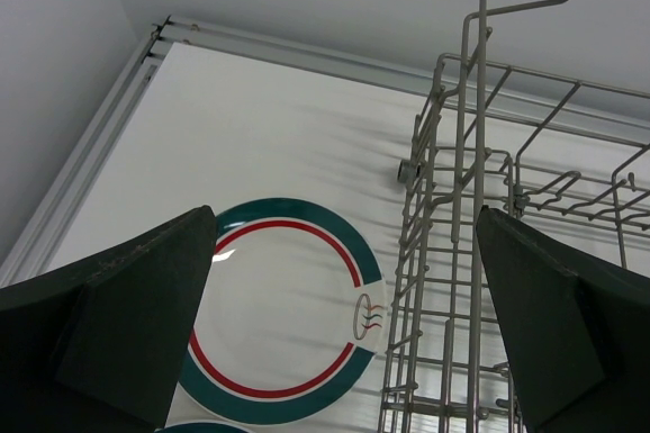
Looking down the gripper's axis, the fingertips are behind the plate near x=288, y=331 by 6 cm.
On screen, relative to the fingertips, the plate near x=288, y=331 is lower.
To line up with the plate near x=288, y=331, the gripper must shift left.
